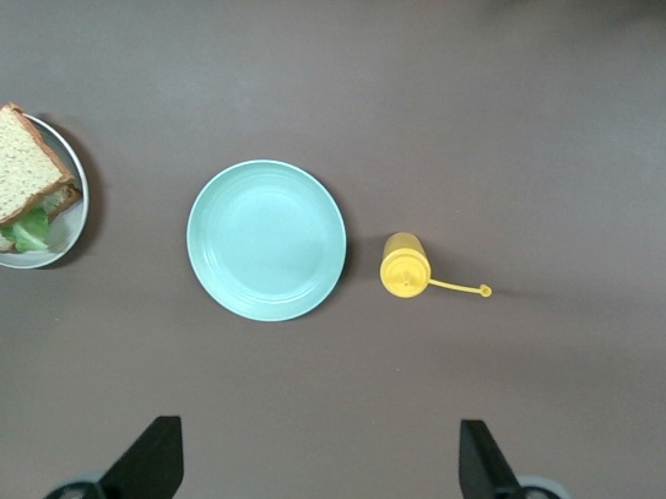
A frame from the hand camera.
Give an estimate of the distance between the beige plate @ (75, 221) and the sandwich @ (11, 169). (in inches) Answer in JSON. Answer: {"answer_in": 3.6}
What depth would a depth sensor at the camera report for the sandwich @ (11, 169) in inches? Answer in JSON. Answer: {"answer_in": 22.6}
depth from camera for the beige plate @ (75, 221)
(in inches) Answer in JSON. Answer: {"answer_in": 24.8}
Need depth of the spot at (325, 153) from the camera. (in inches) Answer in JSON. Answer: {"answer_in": 22.9}
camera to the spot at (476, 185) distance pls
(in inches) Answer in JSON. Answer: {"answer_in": 22.0}
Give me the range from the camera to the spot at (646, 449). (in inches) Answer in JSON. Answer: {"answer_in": 22.8}
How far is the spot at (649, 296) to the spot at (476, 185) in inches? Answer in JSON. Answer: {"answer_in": 9.8}
